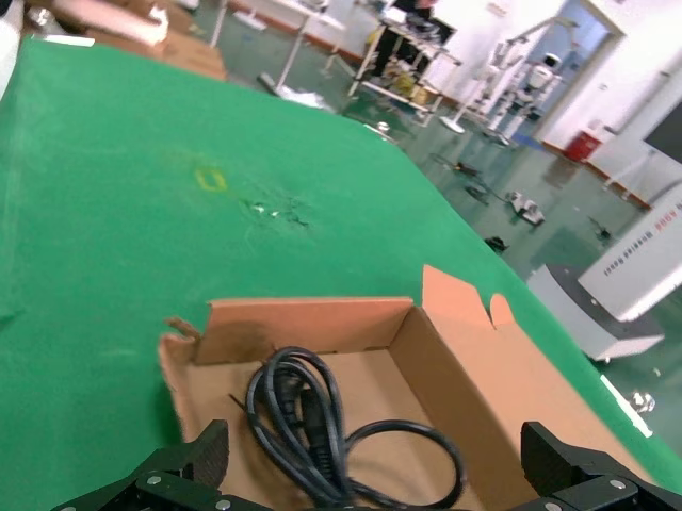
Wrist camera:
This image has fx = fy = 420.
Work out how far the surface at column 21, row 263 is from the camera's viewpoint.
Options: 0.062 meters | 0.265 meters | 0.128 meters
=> 0.265 meters
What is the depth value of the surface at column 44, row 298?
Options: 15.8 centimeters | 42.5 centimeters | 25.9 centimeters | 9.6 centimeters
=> 25.9 centimeters
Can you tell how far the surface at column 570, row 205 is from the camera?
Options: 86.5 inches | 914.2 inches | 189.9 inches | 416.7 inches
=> 189.9 inches
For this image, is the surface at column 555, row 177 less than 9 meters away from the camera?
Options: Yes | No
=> Yes
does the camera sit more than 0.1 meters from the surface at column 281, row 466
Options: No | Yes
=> Yes
